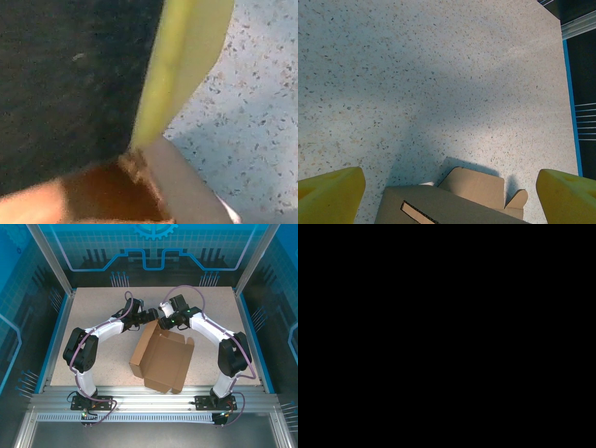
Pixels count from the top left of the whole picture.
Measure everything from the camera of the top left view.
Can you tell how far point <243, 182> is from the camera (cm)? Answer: I'd estimate 21.8 centimetres.
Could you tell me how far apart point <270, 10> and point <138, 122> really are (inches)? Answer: Straight line: 7.9 inches.
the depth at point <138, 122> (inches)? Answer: Roughly 2.3 inches from the viewpoint.
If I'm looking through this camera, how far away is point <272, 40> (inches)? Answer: 9.1 inches or so.
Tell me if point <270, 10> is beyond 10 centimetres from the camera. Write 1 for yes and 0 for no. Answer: 1
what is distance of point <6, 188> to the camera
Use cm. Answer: It's about 5.1 centimetres away.
